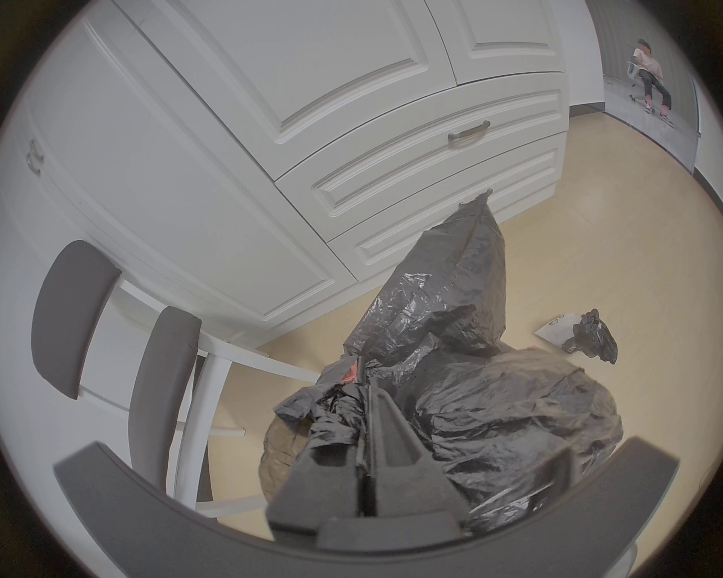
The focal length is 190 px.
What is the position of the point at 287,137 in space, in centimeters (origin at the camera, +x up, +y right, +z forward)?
(25.9, -12.5, 26.5)

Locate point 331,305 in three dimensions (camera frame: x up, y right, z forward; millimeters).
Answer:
(-51, -100, 667)

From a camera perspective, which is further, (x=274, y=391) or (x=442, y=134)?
(x=274, y=391)

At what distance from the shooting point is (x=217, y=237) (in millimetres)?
364

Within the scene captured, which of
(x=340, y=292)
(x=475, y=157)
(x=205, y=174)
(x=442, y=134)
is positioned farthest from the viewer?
(x=340, y=292)

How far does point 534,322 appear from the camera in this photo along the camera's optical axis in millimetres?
385

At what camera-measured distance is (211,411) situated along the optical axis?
0.221 meters

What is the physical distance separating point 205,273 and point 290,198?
0.308 metres

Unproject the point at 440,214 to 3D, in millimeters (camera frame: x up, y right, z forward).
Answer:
(200, 207, 470)

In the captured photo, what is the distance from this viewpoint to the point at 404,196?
0.408 m

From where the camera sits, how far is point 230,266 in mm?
433

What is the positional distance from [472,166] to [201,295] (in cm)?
79.8

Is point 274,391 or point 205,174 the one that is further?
point 274,391

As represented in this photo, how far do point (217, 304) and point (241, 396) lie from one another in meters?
0.443

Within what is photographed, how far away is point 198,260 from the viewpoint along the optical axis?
38.8 cm

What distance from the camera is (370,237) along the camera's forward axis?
0.480 meters

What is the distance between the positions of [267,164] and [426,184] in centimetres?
33.1

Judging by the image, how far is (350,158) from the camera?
32.1 centimetres

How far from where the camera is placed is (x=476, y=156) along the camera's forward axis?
13.91 inches

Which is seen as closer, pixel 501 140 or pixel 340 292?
pixel 501 140

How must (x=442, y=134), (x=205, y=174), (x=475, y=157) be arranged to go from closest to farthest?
(x=205, y=174), (x=442, y=134), (x=475, y=157)

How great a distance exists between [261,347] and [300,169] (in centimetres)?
73.2

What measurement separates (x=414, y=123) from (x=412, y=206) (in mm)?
185
